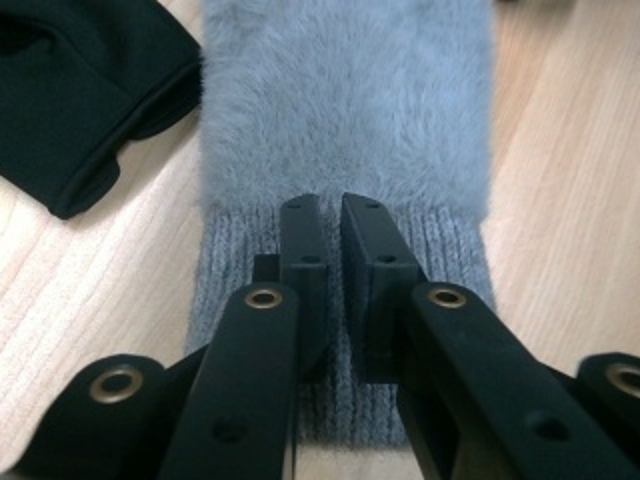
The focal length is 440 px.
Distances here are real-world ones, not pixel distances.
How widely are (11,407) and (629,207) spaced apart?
9.84 inches

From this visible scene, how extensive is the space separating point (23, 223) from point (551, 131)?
22.0 cm

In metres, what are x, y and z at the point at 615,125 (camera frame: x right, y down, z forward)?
(0.137, -0.053, 0.207)

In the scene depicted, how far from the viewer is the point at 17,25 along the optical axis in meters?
0.154

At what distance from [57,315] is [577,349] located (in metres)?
0.191

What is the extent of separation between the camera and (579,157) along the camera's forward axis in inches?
7.80

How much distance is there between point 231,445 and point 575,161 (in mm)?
201

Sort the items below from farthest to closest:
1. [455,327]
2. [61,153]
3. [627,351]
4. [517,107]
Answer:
[517,107] > [627,351] > [61,153] > [455,327]

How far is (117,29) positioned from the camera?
0.518 feet

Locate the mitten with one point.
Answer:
(347,99)

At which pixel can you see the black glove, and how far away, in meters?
(27, 91), 0.144 meters

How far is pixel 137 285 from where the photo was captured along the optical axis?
0.149m

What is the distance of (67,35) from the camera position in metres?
0.155

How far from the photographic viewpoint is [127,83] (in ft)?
0.491

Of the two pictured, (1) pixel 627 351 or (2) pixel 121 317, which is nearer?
(2) pixel 121 317

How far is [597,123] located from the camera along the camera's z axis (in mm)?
205

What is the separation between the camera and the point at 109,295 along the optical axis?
0.147 metres

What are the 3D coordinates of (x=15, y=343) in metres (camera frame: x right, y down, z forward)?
(-0.101, 0.034, 0.137)

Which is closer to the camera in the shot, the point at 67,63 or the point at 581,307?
the point at 67,63
